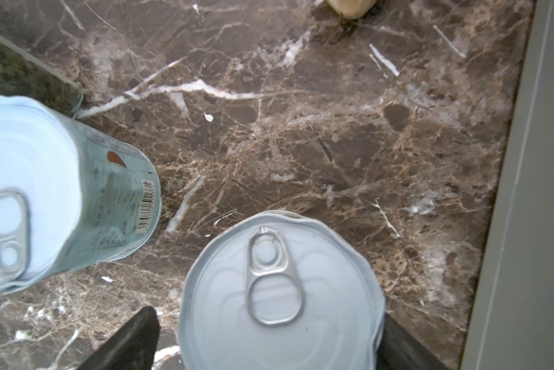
how to center the jaws on the pale-blue tin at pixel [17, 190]? left or right, up or down, how much
In inches, please. Count right and down as positive.
Answer: -3.8, -2.0
Tell me how much farther the gripper must advance to line up with the pale-blue tin. In inches, please.
Answer: 0.7
